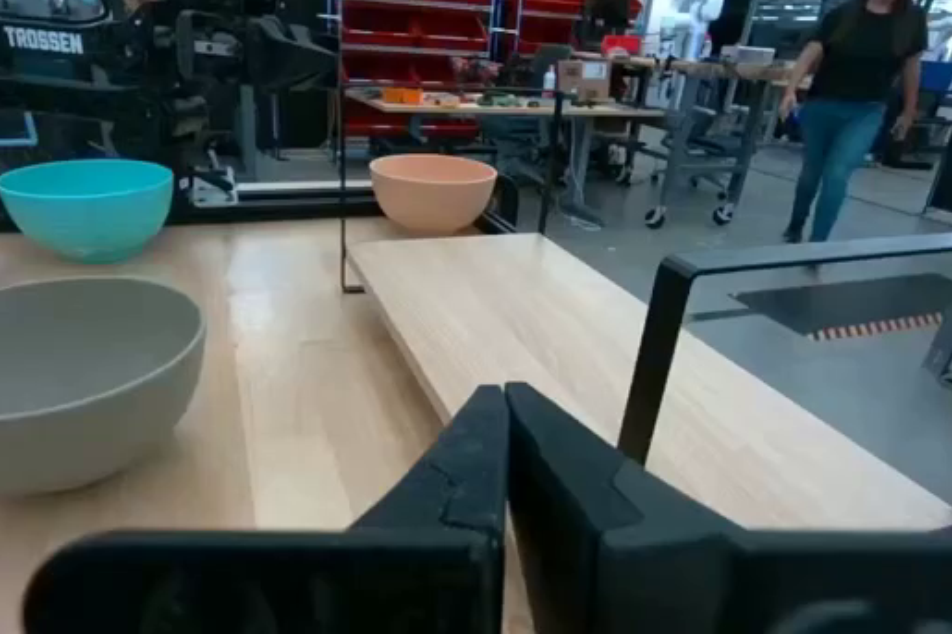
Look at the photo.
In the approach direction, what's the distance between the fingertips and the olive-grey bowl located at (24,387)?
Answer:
0.204 meters
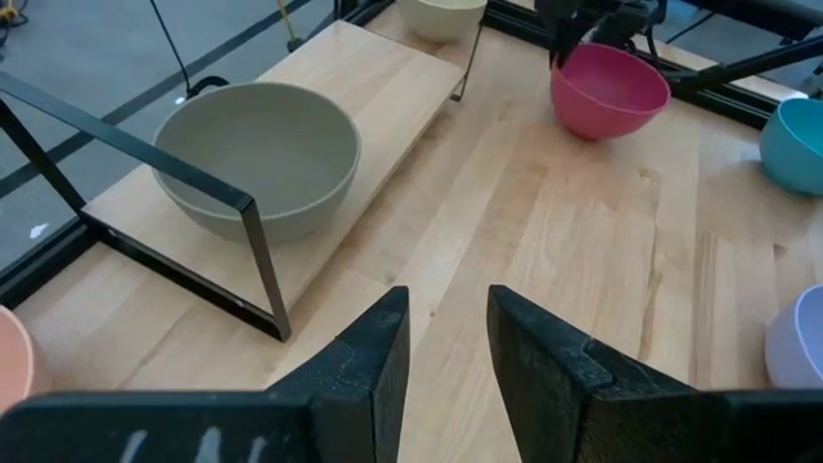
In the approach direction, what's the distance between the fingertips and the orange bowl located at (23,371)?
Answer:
0.108 meters
